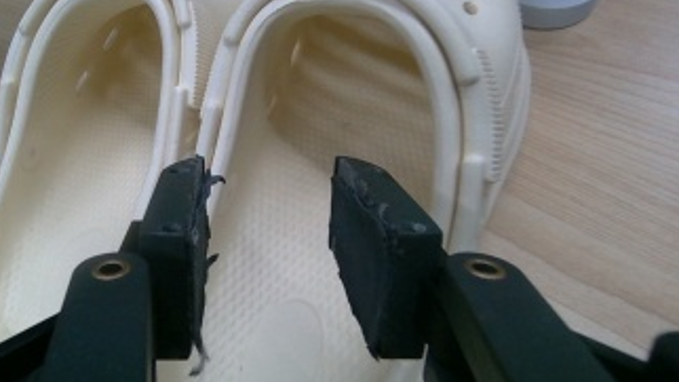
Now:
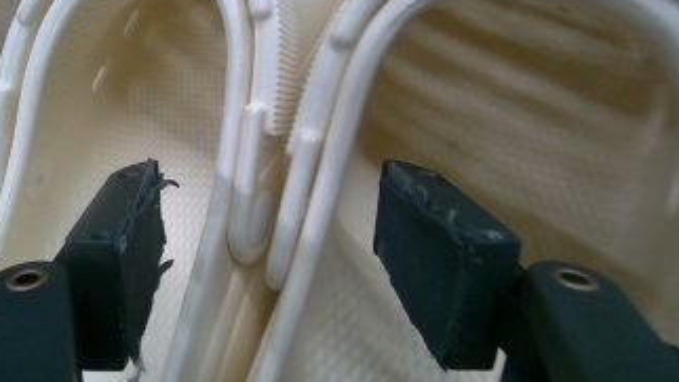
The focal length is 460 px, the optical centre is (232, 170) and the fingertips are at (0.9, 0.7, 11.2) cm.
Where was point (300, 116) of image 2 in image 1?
[207, 92]
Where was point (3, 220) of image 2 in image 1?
[2, 183]
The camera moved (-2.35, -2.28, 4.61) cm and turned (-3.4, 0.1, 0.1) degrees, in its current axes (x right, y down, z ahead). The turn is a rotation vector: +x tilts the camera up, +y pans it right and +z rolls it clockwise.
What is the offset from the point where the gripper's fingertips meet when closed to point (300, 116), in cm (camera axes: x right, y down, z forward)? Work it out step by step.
In image 1: (207, 92)
Lens distortion: small
Corrected for the turn = (207, 92) rotated by (3.4, -0.1, -0.1) degrees = (206, 64)
Shift in x = 206 - 300 = -94 px
Pixels from centre = 206 - 232 = -26 px
Depth = (focal length · move right - pixels from centre · move ahead) / shift = (460 · (-2.35) - (-26) · 4.61) / (-94) = (-1081 - (-119.86)) / (-94) = -961.14 / (-94) = 10.2 cm
Right of the camera = (x - centre x) · depth / focal length = (300 - 232) · 10.2 / 460 = 1.5 cm
Down from the camera = (y - centre y) · depth / focal length = (116 - 170) · 10.2 / 460 = -1.2 cm
From the fingertips = (right, down, depth) - fingertips = (1.5, -1.2, 10.2) - (0.9, 0.7, 11.2) = (0.6, -1.9, -1.0) cm
Between the fingers? no
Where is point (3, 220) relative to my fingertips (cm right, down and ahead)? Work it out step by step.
In image 1: (2, 183)
Lens distortion: small
Corrected for the turn = (2, 183) rotated by (3.4, -0.1, -0.1) degrees = (1, 156)
Shift in y = 156 - 220 = -64 px
Pixels from centre = 156 - 170 = -14 px
Depth = (focal length · move down - pixels from centre · move ahead) / shift = (460 · (-2.28) - (-14) · 4.61) / (-64) = (-1048.8 - (-64.54)) / (-64) = -984.26 / (-64) = 15.4 cm
Right of the camera = (x - centre x) · depth / focal length = (3 - 232) · 15.4 / 460 = -7.7 cm
Down from the camera = (y - centre y) · depth / focal length = (220 - 170) · 15.4 / 460 = 1.7 cm
From the fingertips = (right, down, depth) - fingertips = (-7.7, 1.7, 15.4) - (0.9, 0.7, 11.2) = (-8.6, 1.0, 4.2) cm
Between the fingers? no
